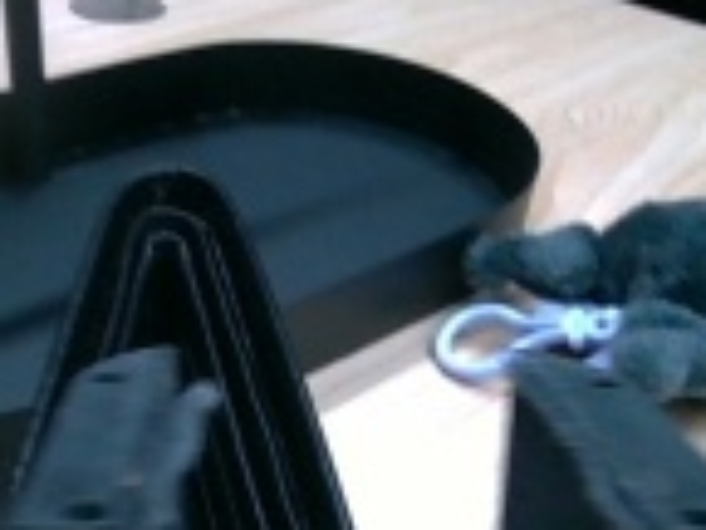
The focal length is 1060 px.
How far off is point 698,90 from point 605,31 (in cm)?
8.3

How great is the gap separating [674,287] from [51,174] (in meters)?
0.214

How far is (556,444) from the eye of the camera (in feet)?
0.296

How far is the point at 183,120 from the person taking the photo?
0.428 metres

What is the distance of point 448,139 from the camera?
433 millimetres

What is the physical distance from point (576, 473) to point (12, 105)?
312 millimetres

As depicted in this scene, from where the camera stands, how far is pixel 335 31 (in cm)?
55.3

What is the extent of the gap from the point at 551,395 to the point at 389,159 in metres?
0.331

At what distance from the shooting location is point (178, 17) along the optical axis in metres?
0.550

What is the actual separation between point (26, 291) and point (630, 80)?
1.100ft

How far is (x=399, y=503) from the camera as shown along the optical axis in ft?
0.856

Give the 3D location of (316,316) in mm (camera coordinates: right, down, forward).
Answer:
(-11, 14, 290)

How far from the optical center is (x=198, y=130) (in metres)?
0.426

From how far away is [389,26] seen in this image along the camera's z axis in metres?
0.572

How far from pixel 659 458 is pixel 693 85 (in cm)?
48.5

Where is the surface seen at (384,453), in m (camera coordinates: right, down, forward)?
(0.008, 0.049, 0.276)

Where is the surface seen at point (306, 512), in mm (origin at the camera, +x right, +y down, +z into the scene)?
(-5, 24, 102)

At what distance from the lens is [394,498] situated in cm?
26.2
